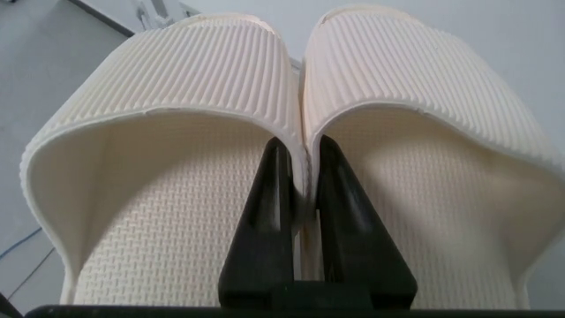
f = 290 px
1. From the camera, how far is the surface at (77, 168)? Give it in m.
Looks like 0.170 metres.
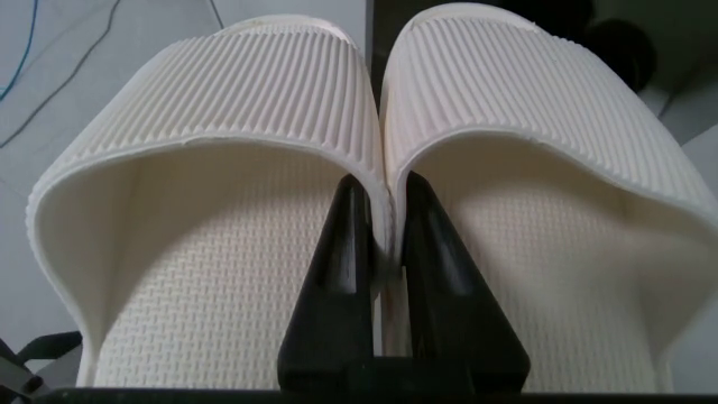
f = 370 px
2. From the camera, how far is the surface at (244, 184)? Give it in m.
Looks like 0.196 metres.
